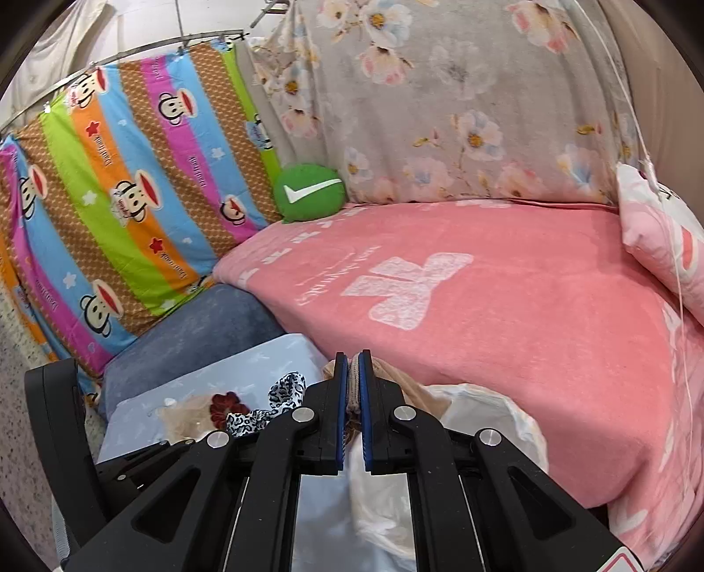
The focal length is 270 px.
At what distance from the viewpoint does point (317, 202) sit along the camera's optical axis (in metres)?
1.237

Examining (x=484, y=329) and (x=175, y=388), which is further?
(x=175, y=388)

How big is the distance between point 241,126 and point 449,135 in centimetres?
92.8

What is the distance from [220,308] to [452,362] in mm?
808

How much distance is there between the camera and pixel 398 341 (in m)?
0.444

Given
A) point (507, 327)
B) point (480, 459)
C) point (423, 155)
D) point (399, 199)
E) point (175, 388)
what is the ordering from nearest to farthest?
point (480, 459) < point (507, 327) < point (175, 388) < point (423, 155) < point (399, 199)

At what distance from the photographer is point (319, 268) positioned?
76.8 centimetres

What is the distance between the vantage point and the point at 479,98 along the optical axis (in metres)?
0.594

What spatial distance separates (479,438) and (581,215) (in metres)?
0.834

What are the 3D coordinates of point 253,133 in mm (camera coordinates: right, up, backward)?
(-485, 783, -1080)

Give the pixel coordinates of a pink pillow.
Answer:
[660,246]

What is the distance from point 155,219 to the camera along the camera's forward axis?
2.764 ft

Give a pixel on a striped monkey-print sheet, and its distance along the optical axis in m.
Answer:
[132,198], 0.737 m

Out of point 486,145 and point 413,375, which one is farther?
point 486,145

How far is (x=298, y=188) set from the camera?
1.226m

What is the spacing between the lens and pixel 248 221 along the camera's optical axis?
3.904 ft

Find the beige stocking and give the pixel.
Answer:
(352,396)

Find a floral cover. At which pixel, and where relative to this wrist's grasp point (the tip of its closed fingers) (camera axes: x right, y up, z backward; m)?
(462, 110), offset (0.337, 0.618, -0.529)

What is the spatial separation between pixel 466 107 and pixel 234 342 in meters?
1.064

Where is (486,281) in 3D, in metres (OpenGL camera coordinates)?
(0.259, 0.028, -0.491)

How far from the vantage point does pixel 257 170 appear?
116.1 centimetres
